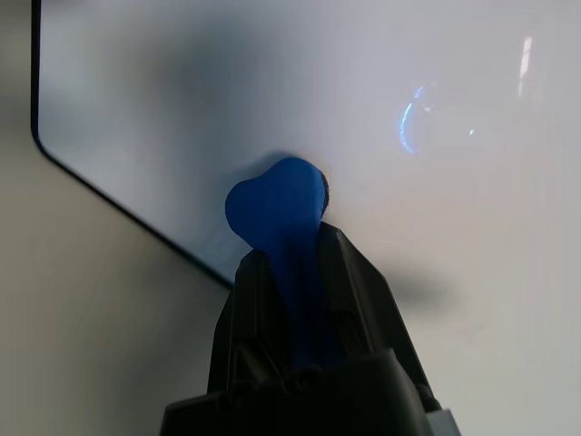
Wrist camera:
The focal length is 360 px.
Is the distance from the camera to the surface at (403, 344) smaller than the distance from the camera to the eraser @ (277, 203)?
Yes.
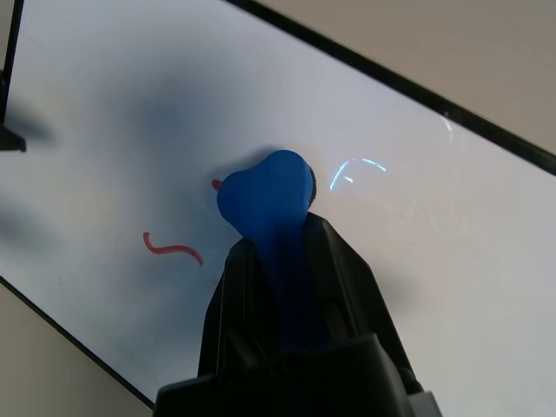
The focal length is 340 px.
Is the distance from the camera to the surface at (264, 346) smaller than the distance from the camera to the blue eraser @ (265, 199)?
Yes.
